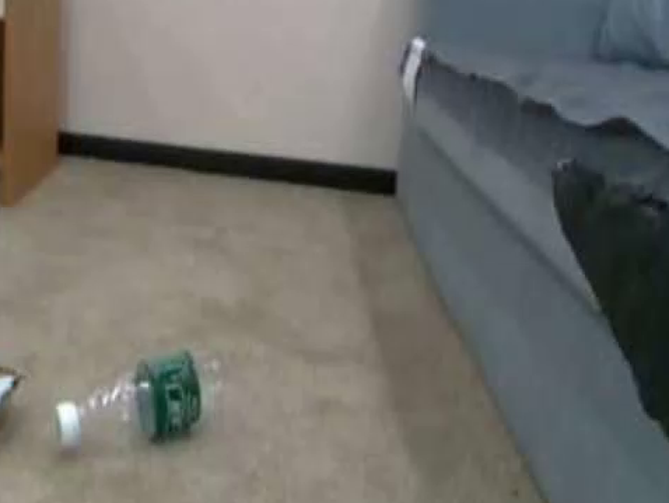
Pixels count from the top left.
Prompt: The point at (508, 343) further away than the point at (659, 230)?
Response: yes

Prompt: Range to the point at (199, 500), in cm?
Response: I'd say 66.2 centimetres.

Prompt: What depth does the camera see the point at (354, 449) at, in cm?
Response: Somewhere near 79.0 centimetres.

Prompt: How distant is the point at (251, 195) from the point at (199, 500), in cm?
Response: Approximately 93.7 centimetres.

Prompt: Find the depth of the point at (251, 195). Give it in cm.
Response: Around 155.5 centimetres.

